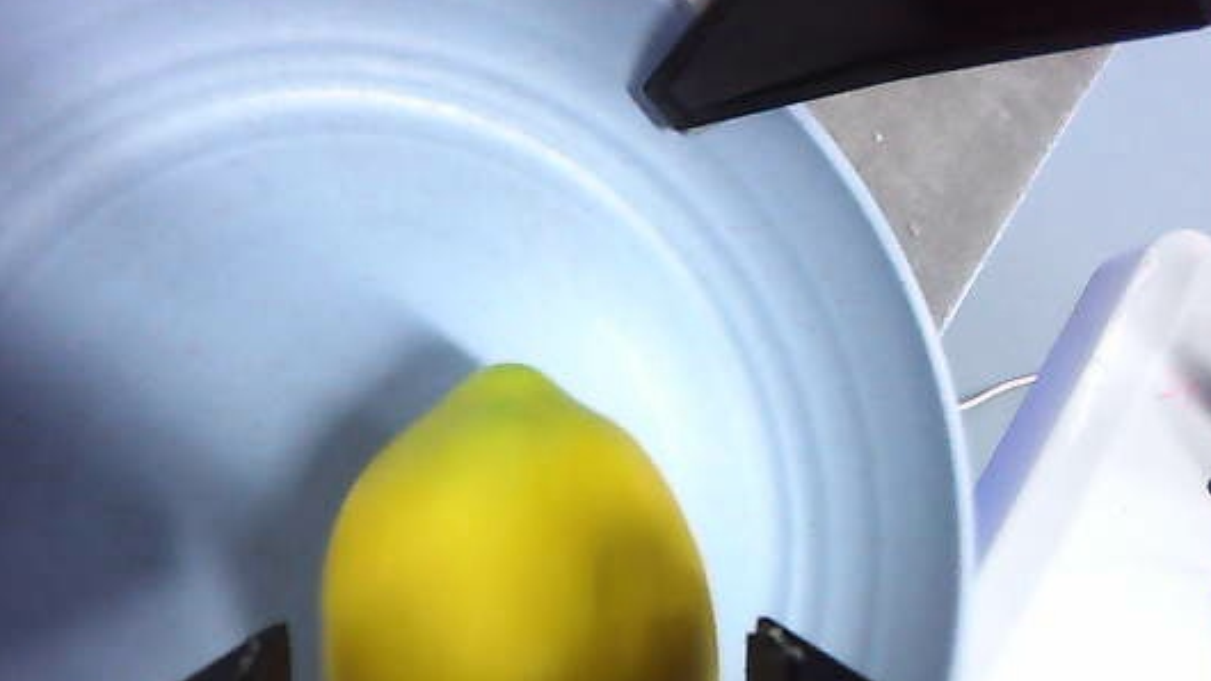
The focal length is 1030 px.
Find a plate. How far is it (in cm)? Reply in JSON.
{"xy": [51, 355], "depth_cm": 18.9}
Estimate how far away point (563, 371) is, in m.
0.212
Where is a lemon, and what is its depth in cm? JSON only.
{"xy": [517, 638], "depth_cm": 13.4}
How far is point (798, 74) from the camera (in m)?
0.162
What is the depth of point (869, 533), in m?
0.211
